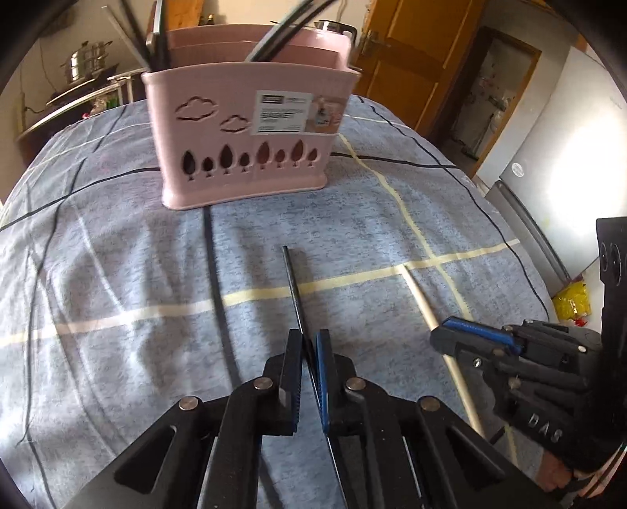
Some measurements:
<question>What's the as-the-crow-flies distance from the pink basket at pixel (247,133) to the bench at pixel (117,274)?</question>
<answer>5.1 in</answer>
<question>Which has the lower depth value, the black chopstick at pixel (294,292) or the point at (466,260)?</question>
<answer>the black chopstick at pixel (294,292)</answer>
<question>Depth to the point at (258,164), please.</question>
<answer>6.6 in</answer>
